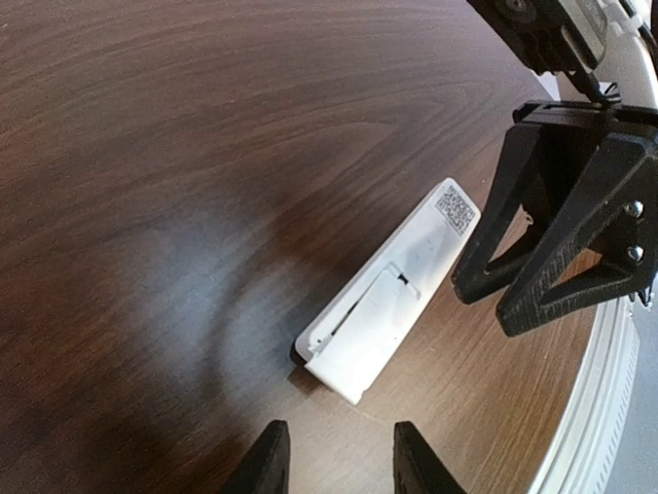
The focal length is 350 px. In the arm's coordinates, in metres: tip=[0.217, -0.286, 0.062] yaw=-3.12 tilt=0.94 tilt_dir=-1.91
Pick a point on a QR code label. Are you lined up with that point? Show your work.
QR code label: pixel (450, 205)
Going straight down, the gripper lands at: (285, 425)
Error right in the image: about 0.090 m
Error up in the image: about 0.125 m
Image right, in the arm's axes = (cos(yaw), sin(yaw)) = (cos(-3.12), sin(-3.12)) = (-1.000, -0.022)
Image up, in the arm's axes = (-sin(yaw), cos(yaw)) = (0.022, -1.000)
Move = error right * image right + error up * image up = 0.090 * (-1.000, -0.022) + 0.125 * (0.022, -1.000) = (-0.087, -0.127) m
Target = tip + move = (0.217, -0.286) + (-0.087, -0.127) = (0.130, -0.413) m
Length of the move = sqrt((-0.087)^2 + (-0.127)^2) = 0.154 m
Lined up (within 0.02 m)? 0.154 >= 0.02, so no
